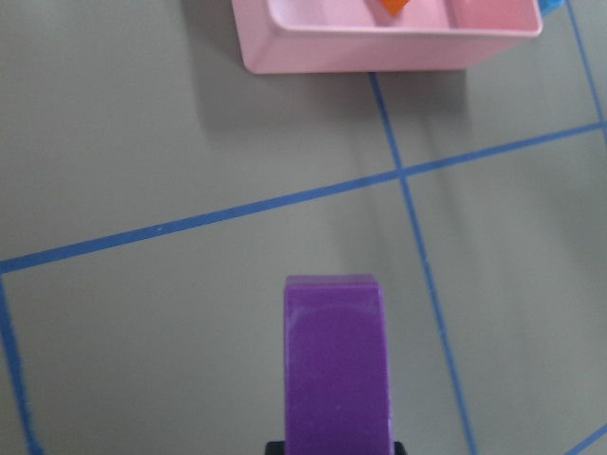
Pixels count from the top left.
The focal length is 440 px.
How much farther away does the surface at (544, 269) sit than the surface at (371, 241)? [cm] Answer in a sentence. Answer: The additional distance from the camera to the surface at (544, 269), beyond the surface at (371, 241), is 10.1 cm.
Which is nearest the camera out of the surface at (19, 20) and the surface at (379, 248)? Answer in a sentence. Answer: In the depth comparison of the surface at (19, 20) and the surface at (379, 248), the closer one is the surface at (19, 20).
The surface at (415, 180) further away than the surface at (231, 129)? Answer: yes
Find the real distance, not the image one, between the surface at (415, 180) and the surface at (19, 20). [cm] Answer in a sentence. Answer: Taking depth into account, the surface at (415, 180) and the surface at (19, 20) are 41.5 cm apart.
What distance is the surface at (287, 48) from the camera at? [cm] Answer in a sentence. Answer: Judging by eye, the surface at (287, 48) is 39.1 cm from the camera.
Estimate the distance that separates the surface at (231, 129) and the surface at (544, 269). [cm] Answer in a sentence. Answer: The Euclidean distance from the surface at (231, 129) to the surface at (544, 269) measures 44.1 cm.
